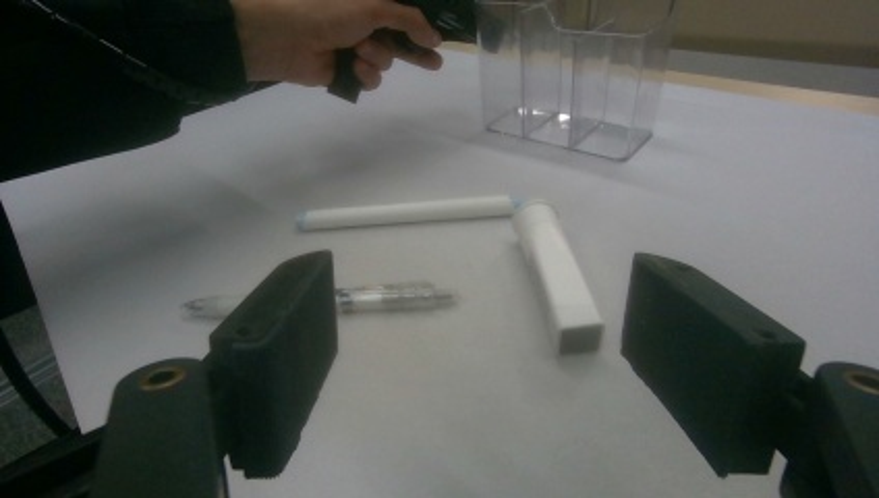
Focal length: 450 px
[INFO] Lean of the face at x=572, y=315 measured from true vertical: 85 deg
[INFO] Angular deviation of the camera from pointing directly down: 52 deg
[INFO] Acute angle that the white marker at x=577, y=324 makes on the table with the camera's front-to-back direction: 1 deg
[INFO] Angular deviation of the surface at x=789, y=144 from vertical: 90 deg
